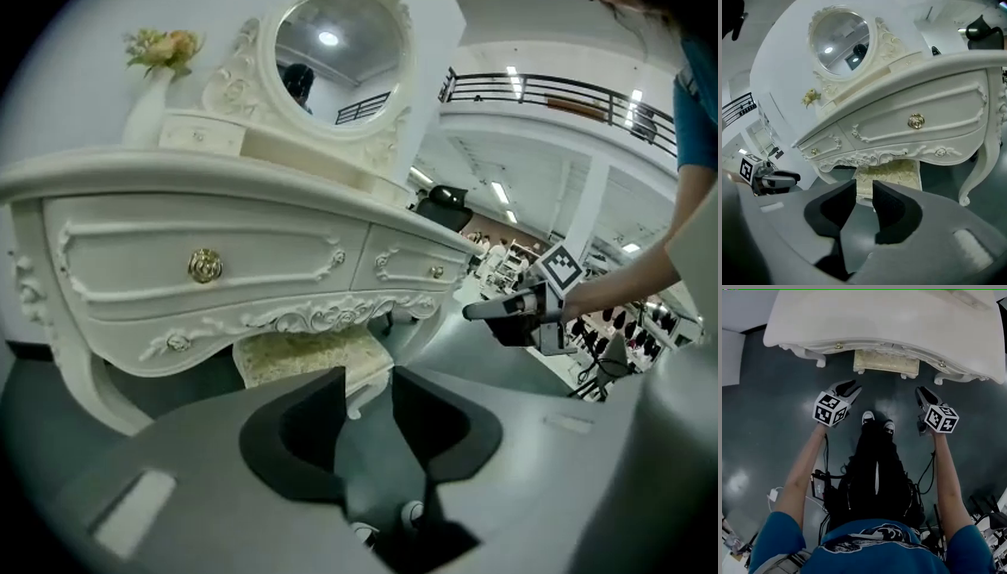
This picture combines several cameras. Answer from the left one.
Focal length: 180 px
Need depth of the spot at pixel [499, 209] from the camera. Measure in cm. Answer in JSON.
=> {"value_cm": 444.0}
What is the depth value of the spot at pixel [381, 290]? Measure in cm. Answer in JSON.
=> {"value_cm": 35.1}
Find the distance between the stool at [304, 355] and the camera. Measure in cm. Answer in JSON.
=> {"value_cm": 37.5}
